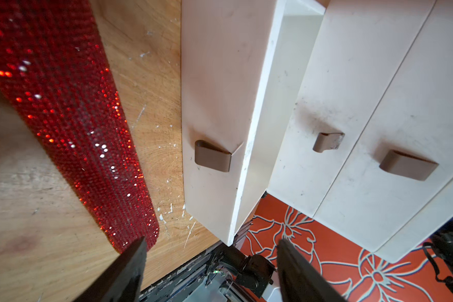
Prompt: How should I move — left/right, up/down — so the gripper aims at the drawer at pixel 368,31, in centimeters? Use signs: + is right and up.
Response: 15.3, 10.8

Prompt: Give me the depth of the drawer at pixel 368,31. Answer in centimeters.
Response: 16.5

